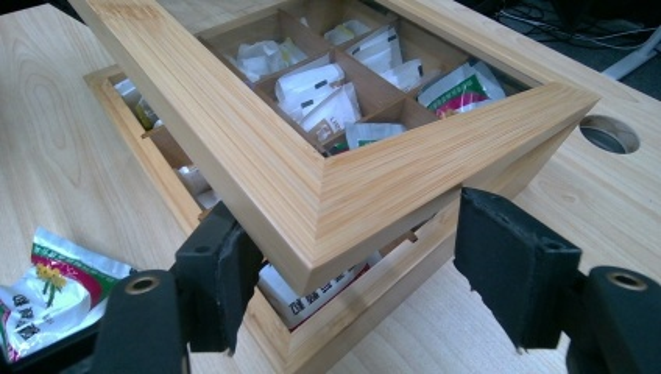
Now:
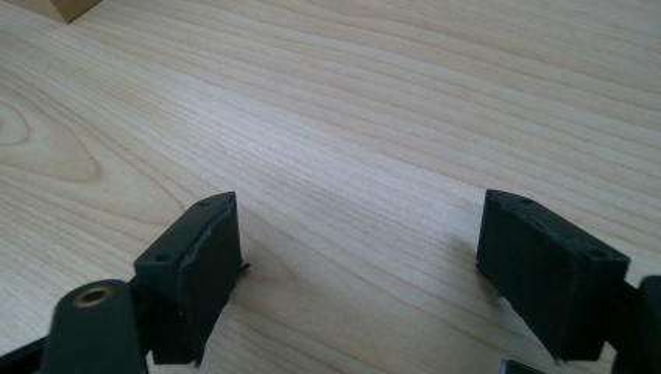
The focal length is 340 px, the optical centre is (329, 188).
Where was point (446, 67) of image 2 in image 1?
out of view
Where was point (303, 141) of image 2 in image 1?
out of view
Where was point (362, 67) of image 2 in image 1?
out of view
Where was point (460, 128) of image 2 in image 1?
out of view
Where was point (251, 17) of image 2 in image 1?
out of view
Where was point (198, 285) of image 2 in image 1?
on the gripper
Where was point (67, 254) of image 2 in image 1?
out of view
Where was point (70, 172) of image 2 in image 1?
out of view
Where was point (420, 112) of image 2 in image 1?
out of view
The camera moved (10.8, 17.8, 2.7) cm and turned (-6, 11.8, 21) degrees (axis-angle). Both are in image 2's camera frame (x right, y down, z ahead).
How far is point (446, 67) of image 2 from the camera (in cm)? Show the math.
In image 1: out of view, so can't triangulate
Depth by eye ≈ 14.6 cm
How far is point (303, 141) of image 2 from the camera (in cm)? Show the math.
In image 1: out of view, so can't triangulate
Depth by eye ≈ 12.6 cm
